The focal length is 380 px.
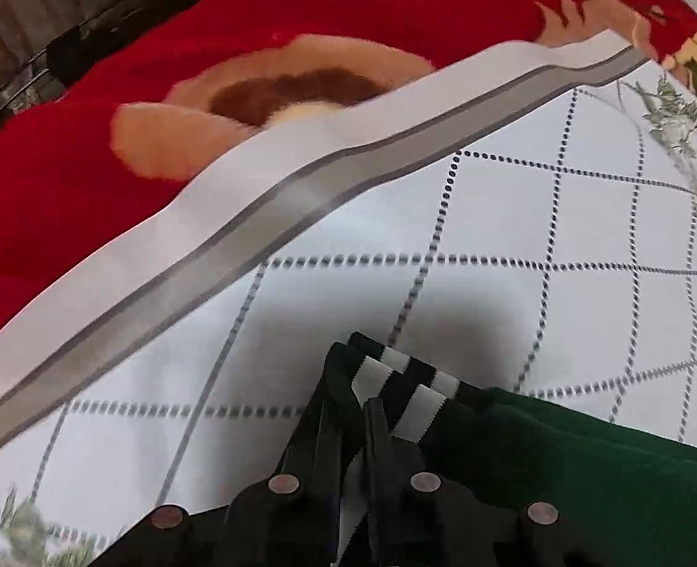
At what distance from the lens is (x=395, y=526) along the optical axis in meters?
0.061

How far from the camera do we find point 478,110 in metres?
0.144

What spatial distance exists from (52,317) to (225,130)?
0.334 ft

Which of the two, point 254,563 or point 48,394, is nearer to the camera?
point 254,563

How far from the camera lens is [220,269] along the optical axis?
12.4 cm

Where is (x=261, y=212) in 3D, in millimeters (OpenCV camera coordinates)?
(-30, -25, 128)

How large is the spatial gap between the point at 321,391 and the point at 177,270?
2.55 inches

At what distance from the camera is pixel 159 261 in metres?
0.123

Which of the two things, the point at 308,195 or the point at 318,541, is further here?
the point at 308,195

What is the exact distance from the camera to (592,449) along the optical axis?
9.9 cm

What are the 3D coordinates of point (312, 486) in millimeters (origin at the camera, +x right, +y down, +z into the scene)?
(-8, 42, 71)

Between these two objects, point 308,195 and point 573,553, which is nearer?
point 573,553

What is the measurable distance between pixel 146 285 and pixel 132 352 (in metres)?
0.024

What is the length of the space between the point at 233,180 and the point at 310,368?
7.2 centimetres

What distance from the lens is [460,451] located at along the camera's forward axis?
0.104 m

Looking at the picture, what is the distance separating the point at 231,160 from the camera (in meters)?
0.134

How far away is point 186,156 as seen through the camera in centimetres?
13.7

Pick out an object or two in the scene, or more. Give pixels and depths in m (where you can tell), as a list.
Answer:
- red floral blanket (99, 151)
- dotted grid (469, 212)
- black-and-white striped band (407, 384)
- rack (36, 77)
- dark green garment (622, 496): 0.094 m
